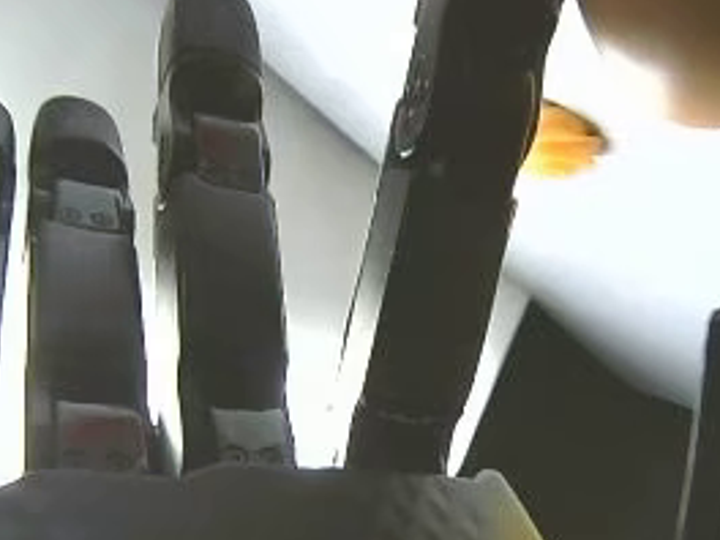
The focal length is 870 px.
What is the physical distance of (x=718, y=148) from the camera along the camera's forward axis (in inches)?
9.81

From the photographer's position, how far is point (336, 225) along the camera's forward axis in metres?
0.436

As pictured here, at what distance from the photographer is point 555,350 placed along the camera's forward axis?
0.637m

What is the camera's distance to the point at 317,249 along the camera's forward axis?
0.433 m

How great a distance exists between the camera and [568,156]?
0.908 feet
